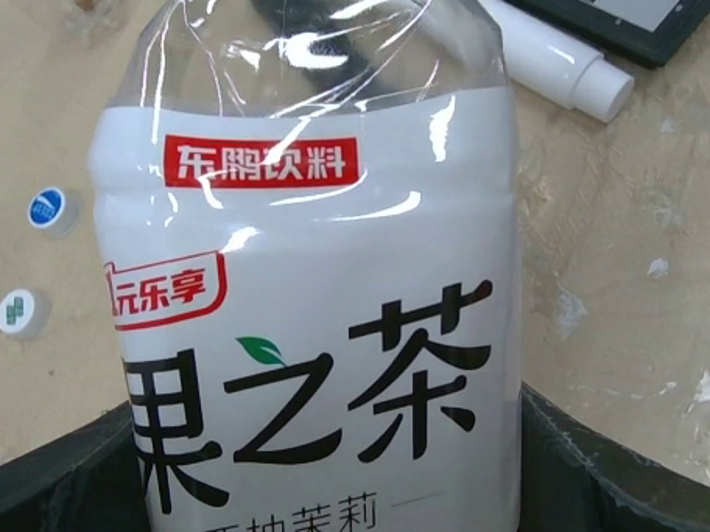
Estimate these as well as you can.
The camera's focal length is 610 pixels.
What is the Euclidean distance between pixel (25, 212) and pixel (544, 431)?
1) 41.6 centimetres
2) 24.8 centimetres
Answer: 1
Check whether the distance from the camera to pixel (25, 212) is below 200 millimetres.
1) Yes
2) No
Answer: 2
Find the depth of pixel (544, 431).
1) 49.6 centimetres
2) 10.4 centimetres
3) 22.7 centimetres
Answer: 2
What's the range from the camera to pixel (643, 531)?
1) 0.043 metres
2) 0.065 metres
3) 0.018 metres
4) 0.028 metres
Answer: 2
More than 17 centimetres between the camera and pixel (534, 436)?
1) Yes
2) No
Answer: 2
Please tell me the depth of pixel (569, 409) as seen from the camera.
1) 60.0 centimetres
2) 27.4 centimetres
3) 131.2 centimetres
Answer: 2
